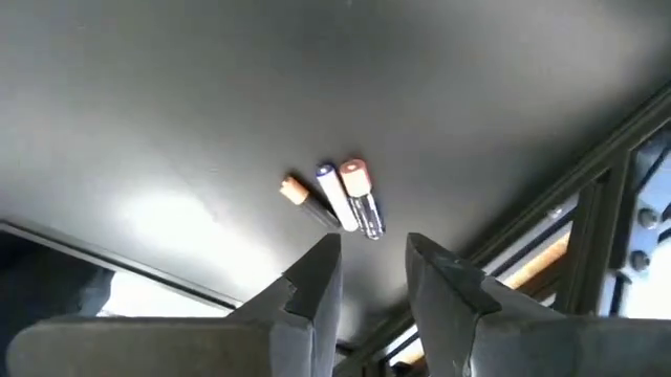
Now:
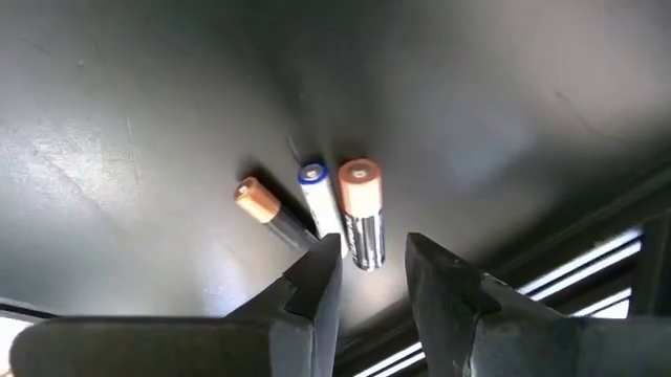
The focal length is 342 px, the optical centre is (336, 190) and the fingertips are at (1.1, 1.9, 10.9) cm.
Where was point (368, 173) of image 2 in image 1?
[357, 166]
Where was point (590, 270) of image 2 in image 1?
[550, 239]
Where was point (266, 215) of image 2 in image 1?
[299, 199]
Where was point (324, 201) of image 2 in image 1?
[335, 189]
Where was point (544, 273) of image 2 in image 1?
[515, 242]
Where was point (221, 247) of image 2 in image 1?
[271, 222]
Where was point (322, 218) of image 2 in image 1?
[334, 201]
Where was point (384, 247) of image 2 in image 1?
[383, 221]
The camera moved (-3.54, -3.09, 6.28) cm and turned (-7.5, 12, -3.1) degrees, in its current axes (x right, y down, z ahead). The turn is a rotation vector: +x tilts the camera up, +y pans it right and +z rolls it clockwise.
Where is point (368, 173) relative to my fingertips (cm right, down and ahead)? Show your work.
Same point in image 1: (357, 166)
Lens distortion: small
Corrected for the turn = (357, 166) rotated by (7.5, -12, 3.1) degrees = (287, 119)
Disparity in x = 287 - 368 = -81 px
Pixels from centre = 287 - 336 = -49 px
Depth = (focal length · move right - pixels from centre · move ahead) / disparity = (342 · (-3.54) - (-49) · 6.28) / (-81) = (-1210.68 - (-307.72)) / (-81) = -902.96 / (-81) = 11.1 cm
Right of the camera = (x - centre x) · depth / focal length = (368 - 336) · 11.1 / 342 = 1.0 cm
Down from the camera = (y - centre y) · depth / focal length = (173 - 190) · 11.1 / 342 = -0.6 cm
Offset = (right, down, depth) - fingertips = (1.0, -0.6, 11.1) - (1.1, 1.9, 10.9) = (-0.1, -2.5, 0.2) cm
Between the fingers? no
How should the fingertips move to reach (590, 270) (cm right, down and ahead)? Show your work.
Same point in image 1: (550, 239)
Lens distortion: small
Corrected for the turn = (550, 239) rotated by (7.5, -12, 3.1) degrees = (458, 200)
Disparity in x = 458 - 590 = -132 px
Pixels from centre = 458 - 336 = 122 px
Depth = (focal length · move right - pixels from centre · move ahead) / disparity = (342 · (-3.54) - 122 · 6.28) / (-132) = (-1210.68 - 766.16) / (-132) = -1976.84 / (-132) = 15.0 cm
Right of the camera ≈ 11.3 cm
Down from the camera ≈ 3.6 cm
Offset = (right, down, depth) - fingertips = (11.3, 3.6, 15.0) - (1.1, 1.9, 10.9) = (10.2, 1.7, 4.1) cm
Between the fingers? no
